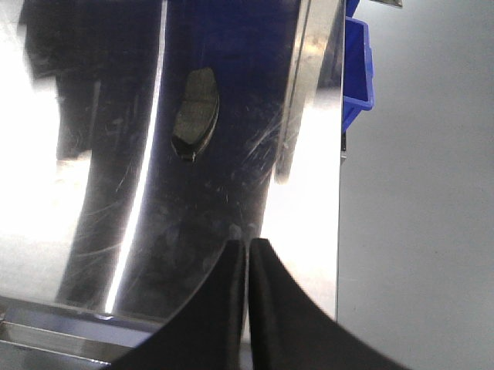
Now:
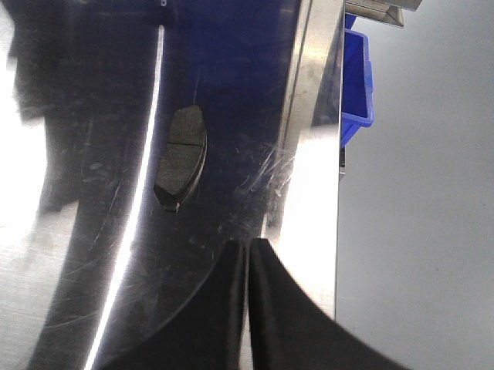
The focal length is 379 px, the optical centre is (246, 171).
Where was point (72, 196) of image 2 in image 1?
[98, 147]
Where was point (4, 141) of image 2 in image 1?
[33, 98]
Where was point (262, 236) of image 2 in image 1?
[271, 180]
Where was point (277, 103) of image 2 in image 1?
[283, 67]
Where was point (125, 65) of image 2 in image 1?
[141, 34]
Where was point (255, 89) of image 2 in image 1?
[262, 55]
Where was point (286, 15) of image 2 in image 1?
out of view
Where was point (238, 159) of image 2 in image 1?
[248, 115]
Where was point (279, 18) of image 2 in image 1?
out of view
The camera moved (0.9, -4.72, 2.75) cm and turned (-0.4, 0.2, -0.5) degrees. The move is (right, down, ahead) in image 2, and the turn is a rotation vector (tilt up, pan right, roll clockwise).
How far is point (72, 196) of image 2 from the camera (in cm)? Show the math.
Match in image 1: (98, 147)
Lens distortion: small
Without the rotation = (98, 147) rotated by (0.4, -0.2, 0.5) degrees = (97, 143)
Shift in y = 143 − 196 = -53 px
Pixels from centre = 143 − 171 = -28 px
Depth = (focal length × move down − pixels from centre × move ahead) / shift = (379 × (-4.72) − (-28) × 2.75) / (-53) = (-1788.88 − (-77)) / (-53) = -1711.88 / (-53) = 32.3 cm
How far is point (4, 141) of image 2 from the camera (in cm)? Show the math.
Match in image 1: (33, 98)
Lens distortion: small
Without the rotation = (33, 98) rotated by (0.4, -0.2, 0.5) degrees = (32, 93)
Shift in y = 93 − 141 = -48 px
Pixels from centre = 93 − 171 = -78 px
Depth = (focal length × move down − pixels from centre × move ahead) / shift = (379 × (-4.72) − (-78) × 2.75) / (-48) = (-1788.88 − (-214.5)) / (-48) = -1574.38 / (-48) = 32.8 cm
